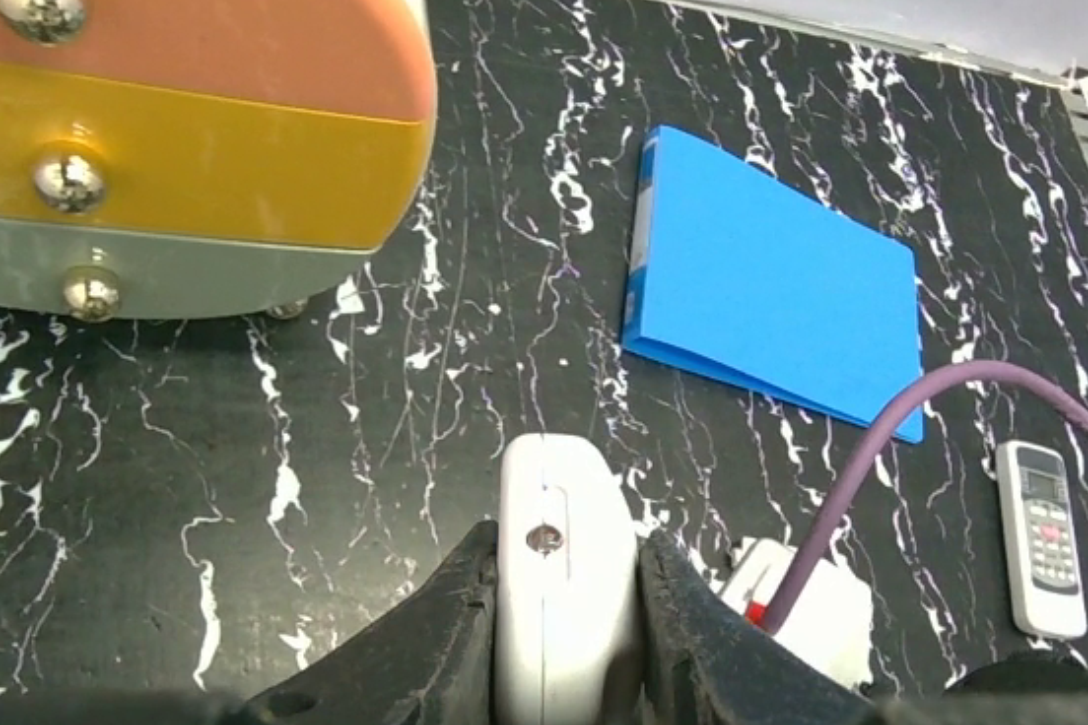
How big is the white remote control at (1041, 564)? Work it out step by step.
Actual size ≈ 13.4 cm
Edge pixels: (1025, 443), (1052, 636)
Size in pixels = sqrt((1052 - 1025)^2 + (636 - 443)^2) = 195 px
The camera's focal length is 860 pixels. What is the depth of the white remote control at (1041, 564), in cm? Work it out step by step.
Depth = focal length * actual size / size in pixels = 860 * 13.4 / 195 = 59.1 cm
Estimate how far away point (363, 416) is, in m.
0.429
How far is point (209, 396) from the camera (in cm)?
40.2
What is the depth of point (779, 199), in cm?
58.1
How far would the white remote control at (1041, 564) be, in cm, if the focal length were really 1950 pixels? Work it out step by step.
Depth = focal length * actual size / size in pixels = 1950 * 13.4 / 195 = 134.0 cm
